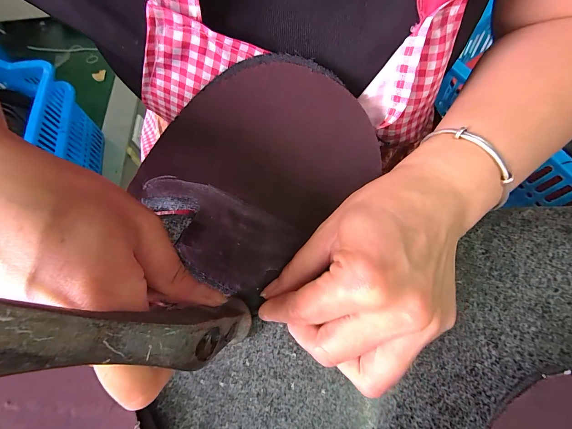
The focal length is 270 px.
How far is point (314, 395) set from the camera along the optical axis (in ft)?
0.56

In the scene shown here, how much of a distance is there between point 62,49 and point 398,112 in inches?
88.70

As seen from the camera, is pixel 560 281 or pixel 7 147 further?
pixel 560 281

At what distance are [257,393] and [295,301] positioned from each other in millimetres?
75

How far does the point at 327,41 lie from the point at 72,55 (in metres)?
2.14

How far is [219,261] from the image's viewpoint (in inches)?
7.86

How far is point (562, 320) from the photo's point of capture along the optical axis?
0.18m

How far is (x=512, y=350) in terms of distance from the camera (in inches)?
6.93

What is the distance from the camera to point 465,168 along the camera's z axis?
156mm

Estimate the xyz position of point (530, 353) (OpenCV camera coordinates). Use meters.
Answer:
(0.157, 0.089, 0.174)

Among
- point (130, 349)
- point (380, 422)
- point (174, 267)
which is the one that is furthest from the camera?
point (380, 422)

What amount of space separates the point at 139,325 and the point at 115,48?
163 millimetres

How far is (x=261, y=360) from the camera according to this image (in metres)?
0.18

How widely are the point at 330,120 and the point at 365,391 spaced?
162 millimetres

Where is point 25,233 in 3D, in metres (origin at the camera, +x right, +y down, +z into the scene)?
(-0.096, 0.007, 0.100)

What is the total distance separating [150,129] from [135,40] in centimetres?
26.1

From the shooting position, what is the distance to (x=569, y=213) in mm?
209

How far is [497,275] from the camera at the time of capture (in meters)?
0.19

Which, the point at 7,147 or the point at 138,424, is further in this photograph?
the point at 138,424

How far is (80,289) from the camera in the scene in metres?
0.10

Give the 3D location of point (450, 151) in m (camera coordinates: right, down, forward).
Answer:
(0.097, -0.037, 0.160)

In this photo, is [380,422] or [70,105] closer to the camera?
[380,422]

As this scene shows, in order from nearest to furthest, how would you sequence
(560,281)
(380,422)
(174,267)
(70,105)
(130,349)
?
(130,349) → (174,267) → (380,422) → (560,281) → (70,105)
